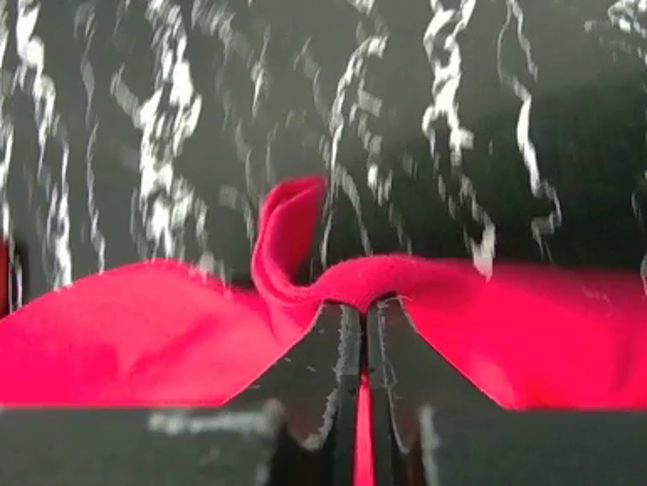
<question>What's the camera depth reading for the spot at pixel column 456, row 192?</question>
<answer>0.368 meters</answer>
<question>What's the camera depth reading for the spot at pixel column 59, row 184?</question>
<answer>0.522 meters</answer>
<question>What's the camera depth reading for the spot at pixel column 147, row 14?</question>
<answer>0.490 meters</answer>
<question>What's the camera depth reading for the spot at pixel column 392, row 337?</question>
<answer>0.106 meters</answer>
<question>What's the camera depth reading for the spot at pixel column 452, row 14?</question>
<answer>0.375 meters</answer>
